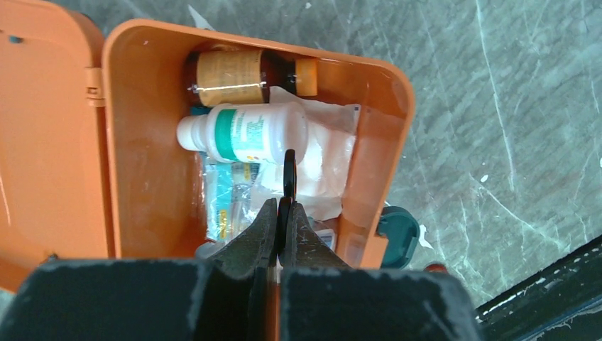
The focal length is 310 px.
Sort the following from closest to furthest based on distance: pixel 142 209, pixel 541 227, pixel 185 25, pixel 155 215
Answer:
pixel 142 209
pixel 155 215
pixel 185 25
pixel 541 227

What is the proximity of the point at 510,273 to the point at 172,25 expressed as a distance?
39.1cm

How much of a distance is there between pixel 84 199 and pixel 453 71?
308 mm

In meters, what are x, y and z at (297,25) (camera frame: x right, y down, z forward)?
(-0.002, -0.122, 0.254)

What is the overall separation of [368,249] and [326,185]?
89 mm

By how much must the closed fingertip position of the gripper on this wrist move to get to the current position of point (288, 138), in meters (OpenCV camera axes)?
(-0.002, -0.040, 0.058)

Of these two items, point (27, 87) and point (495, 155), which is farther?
point (495, 155)

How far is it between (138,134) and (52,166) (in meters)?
0.081

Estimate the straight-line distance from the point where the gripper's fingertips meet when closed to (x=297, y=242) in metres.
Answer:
0.058

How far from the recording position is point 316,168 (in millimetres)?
250

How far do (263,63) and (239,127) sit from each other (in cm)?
5.4

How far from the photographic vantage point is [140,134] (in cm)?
19.4

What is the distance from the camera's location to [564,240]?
1.033 ft

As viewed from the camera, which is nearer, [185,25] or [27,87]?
[27,87]

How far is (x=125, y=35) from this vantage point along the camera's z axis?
5.84 inches

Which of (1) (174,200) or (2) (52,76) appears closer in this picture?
(2) (52,76)

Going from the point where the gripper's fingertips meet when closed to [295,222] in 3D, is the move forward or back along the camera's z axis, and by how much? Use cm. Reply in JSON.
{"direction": "back", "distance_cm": 4.0}

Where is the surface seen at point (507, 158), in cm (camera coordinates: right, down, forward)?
(19.5, -1.4, 28.6)

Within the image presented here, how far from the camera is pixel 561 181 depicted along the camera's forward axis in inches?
11.48

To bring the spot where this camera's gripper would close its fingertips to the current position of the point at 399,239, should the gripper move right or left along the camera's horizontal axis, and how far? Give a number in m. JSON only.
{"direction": "right", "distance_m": 0.071}

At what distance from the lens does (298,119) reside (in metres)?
0.216

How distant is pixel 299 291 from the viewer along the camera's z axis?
32mm

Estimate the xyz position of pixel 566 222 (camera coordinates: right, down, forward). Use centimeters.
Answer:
(27.0, 5.1, 30.7)

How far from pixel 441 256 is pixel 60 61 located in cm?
36.9

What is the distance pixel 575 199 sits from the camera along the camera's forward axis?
0.976 feet

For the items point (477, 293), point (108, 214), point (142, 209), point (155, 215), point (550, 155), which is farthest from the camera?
point (477, 293)

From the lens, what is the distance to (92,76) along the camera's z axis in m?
0.150
